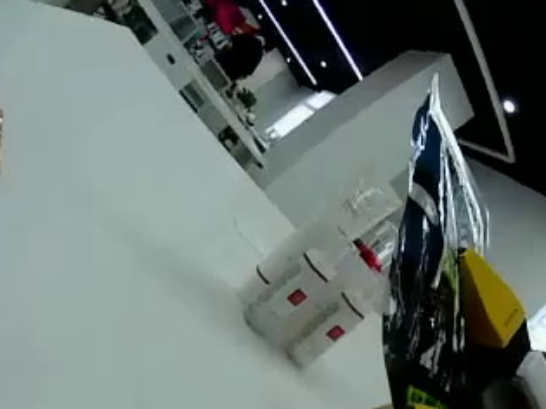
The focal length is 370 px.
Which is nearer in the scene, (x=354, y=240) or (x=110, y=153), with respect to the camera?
(x=110, y=153)

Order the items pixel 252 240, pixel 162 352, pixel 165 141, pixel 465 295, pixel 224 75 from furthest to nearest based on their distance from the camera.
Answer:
1. pixel 224 75
2. pixel 252 240
3. pixel 165 141
4. pixel 162 352
5. pixel 465 295

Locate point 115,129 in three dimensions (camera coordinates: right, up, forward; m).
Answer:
(-0.173, 0.079, 0.359)

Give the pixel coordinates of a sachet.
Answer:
(429, 267)

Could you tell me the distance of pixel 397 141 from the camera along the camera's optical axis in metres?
2.890

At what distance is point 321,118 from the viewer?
3.119m

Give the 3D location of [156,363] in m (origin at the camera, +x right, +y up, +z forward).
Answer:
(-0.068, -0.079, 0.177)

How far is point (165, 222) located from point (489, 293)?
0.901 feet

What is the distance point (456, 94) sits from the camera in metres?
2.843

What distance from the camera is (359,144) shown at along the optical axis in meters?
2.847

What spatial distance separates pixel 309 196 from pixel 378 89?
3.537ft

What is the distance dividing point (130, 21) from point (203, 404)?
3.451m

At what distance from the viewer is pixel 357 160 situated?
289.1cm

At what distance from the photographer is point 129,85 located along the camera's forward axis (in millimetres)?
520

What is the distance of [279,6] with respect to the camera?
5.160 meters

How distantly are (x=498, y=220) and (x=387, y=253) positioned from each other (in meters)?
3.002

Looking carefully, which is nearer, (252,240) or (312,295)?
(312,295)

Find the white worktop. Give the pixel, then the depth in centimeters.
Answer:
(91, 319), 15.8 centimeters

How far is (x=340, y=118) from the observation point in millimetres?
2898
